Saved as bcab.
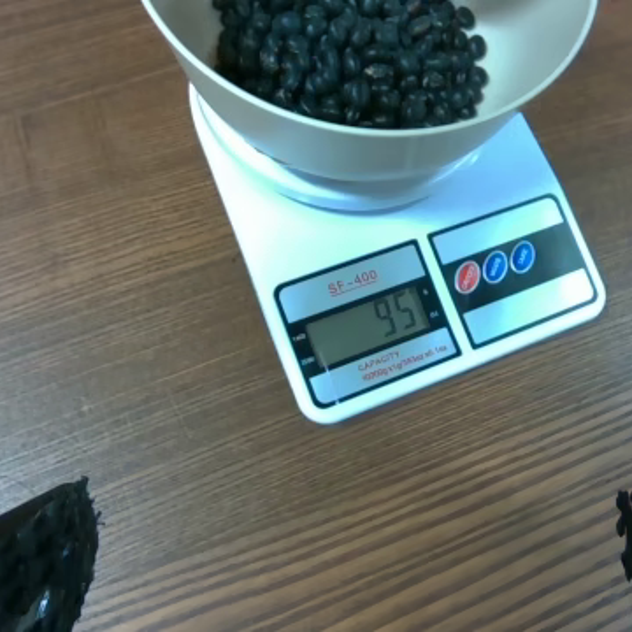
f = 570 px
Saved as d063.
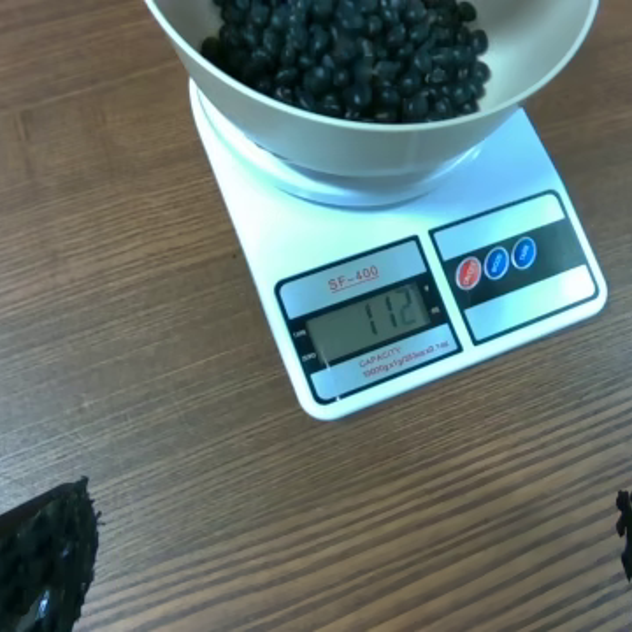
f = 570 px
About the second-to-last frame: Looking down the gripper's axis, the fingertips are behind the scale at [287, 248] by 16.4 centimeters.
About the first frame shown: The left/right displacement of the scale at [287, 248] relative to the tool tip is 3.7 centimeters to the left.
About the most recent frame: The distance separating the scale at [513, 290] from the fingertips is 18.1 centimeters.
